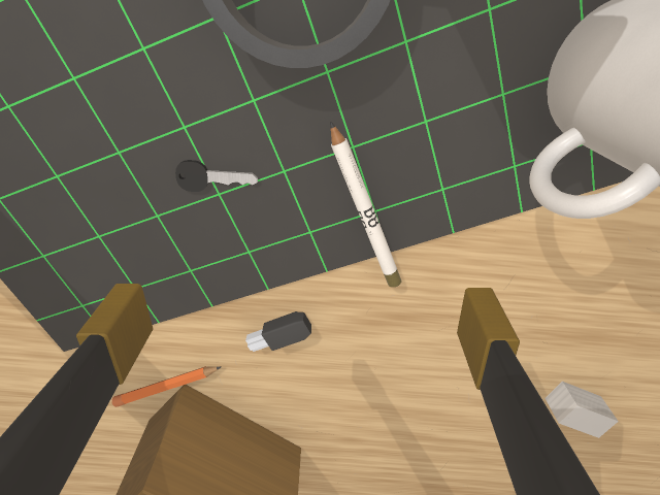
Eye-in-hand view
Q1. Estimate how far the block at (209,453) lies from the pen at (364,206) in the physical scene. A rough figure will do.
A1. roughly 22cm

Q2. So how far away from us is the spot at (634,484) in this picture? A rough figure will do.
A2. roughly 41cm

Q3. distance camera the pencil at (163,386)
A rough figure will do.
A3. roughly 34cm

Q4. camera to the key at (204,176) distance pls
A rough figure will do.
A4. roughly 26cm

